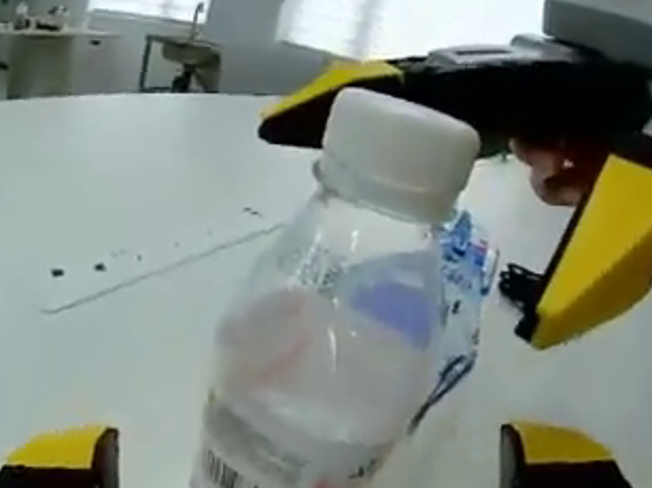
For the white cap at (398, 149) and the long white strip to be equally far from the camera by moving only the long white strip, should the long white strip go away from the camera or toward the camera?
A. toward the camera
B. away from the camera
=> A.
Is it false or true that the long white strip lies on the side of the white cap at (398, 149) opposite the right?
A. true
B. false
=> A.
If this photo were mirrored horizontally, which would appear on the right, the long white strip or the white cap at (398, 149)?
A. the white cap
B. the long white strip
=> B.
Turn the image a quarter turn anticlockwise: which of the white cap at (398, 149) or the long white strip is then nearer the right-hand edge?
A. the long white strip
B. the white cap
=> A.
